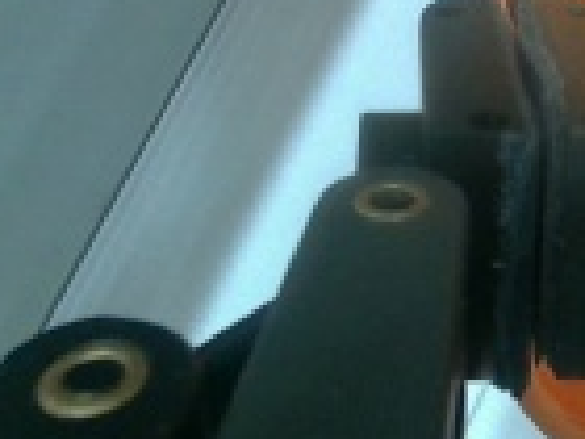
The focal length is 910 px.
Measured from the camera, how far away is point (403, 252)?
68 millimetres

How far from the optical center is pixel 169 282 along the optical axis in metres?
0.18

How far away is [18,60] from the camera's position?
199mm

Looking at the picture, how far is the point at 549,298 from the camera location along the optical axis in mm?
81

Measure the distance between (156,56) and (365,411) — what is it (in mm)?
148

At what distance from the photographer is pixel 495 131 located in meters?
0.08

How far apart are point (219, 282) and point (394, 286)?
11.9cm

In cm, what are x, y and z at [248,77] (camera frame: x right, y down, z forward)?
(-0.8, -2.9, 18.8)

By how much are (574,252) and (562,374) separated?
1.3cm

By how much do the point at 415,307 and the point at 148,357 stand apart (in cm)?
1.8

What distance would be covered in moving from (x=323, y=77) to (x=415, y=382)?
5.28 inches

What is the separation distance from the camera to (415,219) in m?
0.07

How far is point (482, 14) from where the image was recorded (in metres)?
0.10

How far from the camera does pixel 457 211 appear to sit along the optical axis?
7.2cm

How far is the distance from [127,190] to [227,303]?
3.1 cm

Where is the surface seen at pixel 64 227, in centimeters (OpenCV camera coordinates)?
(-4.4, 0.1, 19.0)

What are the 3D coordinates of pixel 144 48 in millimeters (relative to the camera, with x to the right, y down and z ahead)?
(-30, -36, 193)

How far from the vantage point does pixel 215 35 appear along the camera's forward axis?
0.19 m
